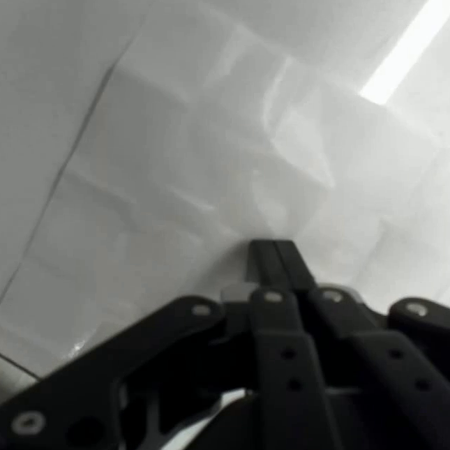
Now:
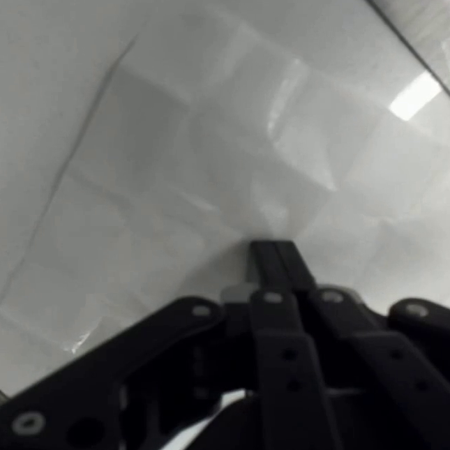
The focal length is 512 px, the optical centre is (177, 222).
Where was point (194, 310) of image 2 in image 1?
on the gripper
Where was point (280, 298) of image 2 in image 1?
on the gripper
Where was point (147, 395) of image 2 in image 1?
on the gripper
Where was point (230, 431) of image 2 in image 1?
on the gripper
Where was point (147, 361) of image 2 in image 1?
on the gripper
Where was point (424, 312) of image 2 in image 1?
on the gripper
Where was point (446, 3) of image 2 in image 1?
out of view
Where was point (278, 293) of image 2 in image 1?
on the gripper
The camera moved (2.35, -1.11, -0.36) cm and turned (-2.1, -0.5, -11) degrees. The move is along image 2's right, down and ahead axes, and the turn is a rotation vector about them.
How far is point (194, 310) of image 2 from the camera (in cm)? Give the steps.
Same point in image 1: it moves with the camera, so can't triangulate
Depth by eye ≈ 11.9 cm
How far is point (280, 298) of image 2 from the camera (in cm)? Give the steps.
Same point in image 1: it moves with the camera, so can't triangulate
Depth by eye ≈ 12.7 cm
